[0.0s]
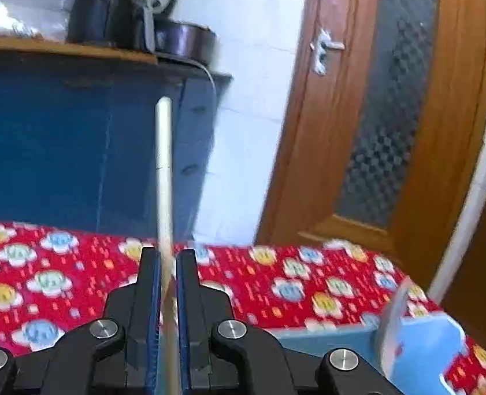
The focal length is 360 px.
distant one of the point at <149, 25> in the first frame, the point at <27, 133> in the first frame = point at <149, 25> in the first frame
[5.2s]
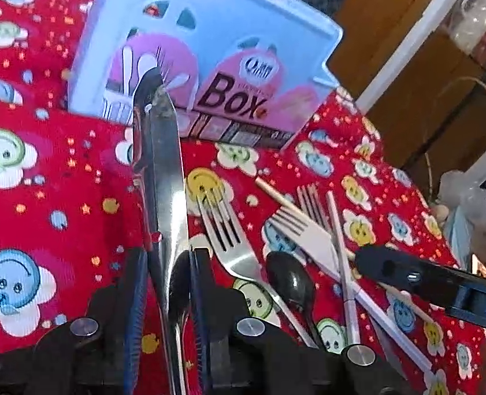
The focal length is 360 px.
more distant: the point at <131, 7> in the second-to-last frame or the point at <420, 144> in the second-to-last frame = point at <420, 144> in the second-to-last frame
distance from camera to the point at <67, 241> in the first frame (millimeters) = 359
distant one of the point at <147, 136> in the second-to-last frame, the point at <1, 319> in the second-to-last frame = point at <147, 136> in the second-to-last frame
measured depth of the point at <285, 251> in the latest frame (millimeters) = 223
